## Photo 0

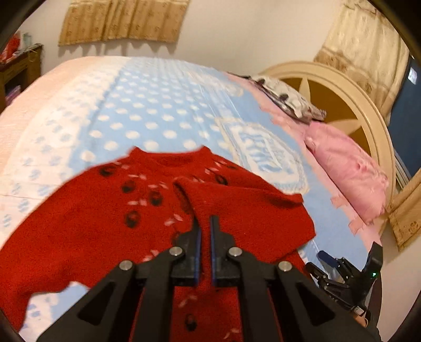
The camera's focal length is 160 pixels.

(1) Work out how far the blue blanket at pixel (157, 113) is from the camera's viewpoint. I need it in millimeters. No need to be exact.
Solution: 416
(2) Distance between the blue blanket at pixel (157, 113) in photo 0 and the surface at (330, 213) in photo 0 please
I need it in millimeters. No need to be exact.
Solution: 599
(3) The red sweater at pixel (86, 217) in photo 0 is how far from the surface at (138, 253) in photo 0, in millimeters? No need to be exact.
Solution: 95
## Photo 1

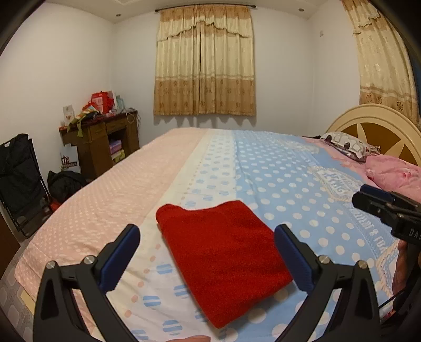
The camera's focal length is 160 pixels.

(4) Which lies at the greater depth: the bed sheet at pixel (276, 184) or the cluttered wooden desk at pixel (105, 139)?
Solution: cluttered wooden desk
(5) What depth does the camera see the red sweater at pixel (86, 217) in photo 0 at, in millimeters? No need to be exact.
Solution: 187
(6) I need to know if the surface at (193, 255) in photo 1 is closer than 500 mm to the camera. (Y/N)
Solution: Y.
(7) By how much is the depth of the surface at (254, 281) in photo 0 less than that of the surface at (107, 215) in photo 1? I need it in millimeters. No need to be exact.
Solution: 297
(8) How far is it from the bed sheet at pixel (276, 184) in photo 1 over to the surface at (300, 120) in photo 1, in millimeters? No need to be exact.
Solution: 2135
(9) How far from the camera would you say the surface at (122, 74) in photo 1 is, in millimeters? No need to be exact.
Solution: 2035
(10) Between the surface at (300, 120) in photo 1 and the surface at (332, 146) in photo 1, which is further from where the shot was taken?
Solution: surface at (300, 120) in photo 1
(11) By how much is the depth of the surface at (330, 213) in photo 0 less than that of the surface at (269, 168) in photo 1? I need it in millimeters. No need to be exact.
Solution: 269
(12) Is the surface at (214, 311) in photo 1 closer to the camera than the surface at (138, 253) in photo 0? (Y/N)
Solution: Y.
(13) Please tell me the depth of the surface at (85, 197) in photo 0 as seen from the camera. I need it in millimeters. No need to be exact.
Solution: 203
